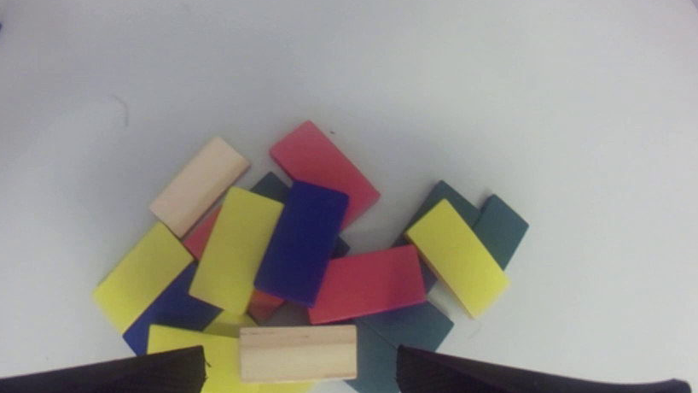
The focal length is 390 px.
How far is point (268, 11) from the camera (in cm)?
16.4
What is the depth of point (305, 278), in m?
0.128
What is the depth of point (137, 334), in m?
0.137
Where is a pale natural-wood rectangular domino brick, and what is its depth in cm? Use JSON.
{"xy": [216, 166], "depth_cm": 14.7}
